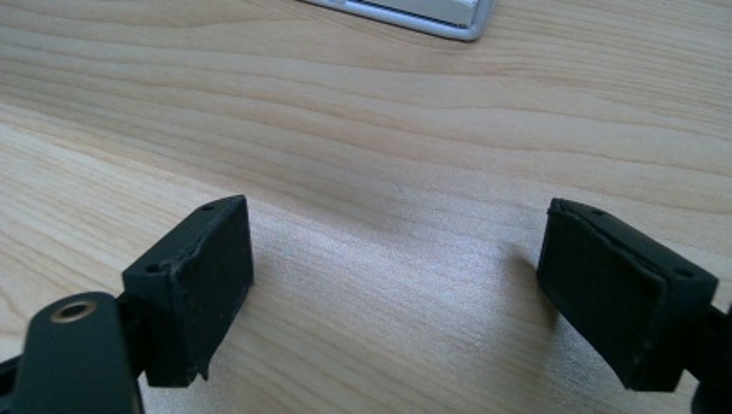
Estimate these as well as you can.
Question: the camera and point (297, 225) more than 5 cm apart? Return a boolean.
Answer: true

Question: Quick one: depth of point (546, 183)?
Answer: 11.5 cm or so.

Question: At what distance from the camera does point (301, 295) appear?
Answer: It's 10.0 cm away.

